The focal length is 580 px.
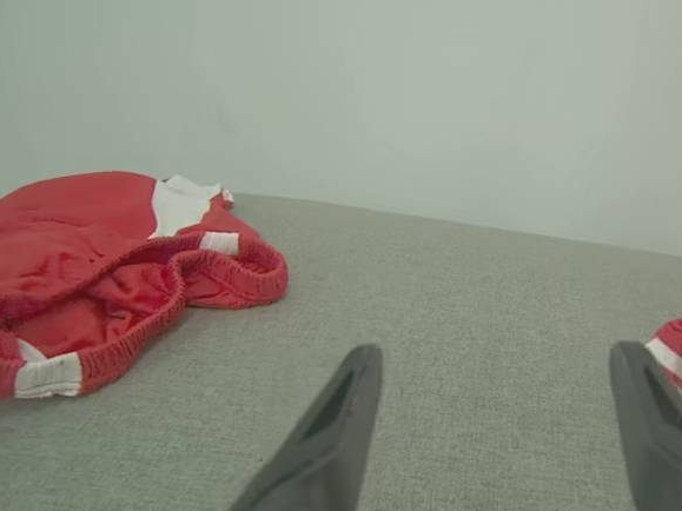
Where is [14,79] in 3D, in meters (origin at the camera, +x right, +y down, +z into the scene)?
(-0.337, -0.182, 0.734)

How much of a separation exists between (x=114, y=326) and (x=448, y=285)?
184 millimetres

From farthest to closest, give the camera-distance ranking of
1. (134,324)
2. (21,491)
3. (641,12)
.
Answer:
(641,12) > (134,324) > (21,491)

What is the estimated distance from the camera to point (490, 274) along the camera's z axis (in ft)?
1.242

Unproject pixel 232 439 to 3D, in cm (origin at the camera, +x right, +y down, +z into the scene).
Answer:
(-4.5, 7.8, 25.3)

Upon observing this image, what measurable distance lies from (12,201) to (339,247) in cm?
20.7

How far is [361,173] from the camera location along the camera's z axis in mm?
668

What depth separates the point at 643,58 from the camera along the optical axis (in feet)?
1.790

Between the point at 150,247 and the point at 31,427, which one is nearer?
the point at 31,427

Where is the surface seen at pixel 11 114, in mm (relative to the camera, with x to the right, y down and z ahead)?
(-351, -149, 752)

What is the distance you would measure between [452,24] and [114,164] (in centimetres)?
40.6

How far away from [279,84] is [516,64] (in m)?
0.245

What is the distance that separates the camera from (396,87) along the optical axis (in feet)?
2.047

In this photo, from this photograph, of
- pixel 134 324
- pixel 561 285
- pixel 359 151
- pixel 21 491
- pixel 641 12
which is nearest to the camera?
pixel 21 491

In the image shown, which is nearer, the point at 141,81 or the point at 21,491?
the point at 21,491

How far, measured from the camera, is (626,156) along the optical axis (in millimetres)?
581

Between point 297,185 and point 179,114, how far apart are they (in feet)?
0.456

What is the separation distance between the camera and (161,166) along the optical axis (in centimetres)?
72.5

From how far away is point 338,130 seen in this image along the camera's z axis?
657 millimetres

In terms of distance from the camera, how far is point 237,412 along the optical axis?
0.879ft

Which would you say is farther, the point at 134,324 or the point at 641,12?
the point at 641,12

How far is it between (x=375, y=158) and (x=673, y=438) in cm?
60.0

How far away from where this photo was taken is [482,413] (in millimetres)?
254
